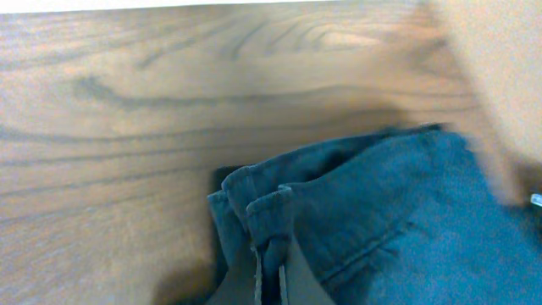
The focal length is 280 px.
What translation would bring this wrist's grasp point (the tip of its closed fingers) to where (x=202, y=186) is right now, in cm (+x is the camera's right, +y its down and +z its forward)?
(-4.7, -1.0, 10.2)

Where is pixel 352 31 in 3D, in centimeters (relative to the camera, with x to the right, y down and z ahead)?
(8.9, -12.7, 29.0)

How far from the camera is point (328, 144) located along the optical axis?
22.9 centimetres

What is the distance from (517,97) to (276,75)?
27.3 centimetres

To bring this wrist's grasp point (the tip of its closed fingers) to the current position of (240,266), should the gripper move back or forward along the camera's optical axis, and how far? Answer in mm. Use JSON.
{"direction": "back", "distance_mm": 26}

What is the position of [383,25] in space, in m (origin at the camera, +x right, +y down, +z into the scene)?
(0.129, -0.141, 0.306)

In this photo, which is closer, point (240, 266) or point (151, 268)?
point (240, 266)

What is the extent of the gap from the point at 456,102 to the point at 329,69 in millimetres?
154

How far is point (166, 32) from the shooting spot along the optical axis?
0.227 m

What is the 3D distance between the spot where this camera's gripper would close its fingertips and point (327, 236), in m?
0.115

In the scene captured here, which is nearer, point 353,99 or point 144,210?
point 144,210

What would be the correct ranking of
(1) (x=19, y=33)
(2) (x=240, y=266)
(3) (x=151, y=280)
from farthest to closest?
1. (1) (x=19, y=33)
2. (3) (x=151, y=280)
3. (2) (x=240, y=266)

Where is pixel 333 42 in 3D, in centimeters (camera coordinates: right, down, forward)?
(6.5, -11.0, 27.6)

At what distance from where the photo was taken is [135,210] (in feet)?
0.589

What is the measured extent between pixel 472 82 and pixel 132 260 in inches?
15.24

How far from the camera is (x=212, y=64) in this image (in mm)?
230

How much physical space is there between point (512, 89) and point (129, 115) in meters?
0.389

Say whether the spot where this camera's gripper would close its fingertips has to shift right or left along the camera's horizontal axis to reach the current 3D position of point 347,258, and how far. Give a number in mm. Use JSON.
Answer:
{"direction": "right", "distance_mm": 58}

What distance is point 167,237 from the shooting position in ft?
0.589

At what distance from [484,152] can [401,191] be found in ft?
0.447

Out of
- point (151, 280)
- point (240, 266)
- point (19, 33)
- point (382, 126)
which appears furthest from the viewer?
point (382, 126)

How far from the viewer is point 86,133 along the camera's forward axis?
18.6 centimetres

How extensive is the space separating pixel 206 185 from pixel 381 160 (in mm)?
144

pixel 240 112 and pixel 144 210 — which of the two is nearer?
pixel 144 210

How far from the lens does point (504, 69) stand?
1.006ft

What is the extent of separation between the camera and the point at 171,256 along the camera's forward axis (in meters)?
0.177

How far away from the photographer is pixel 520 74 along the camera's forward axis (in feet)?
0.972
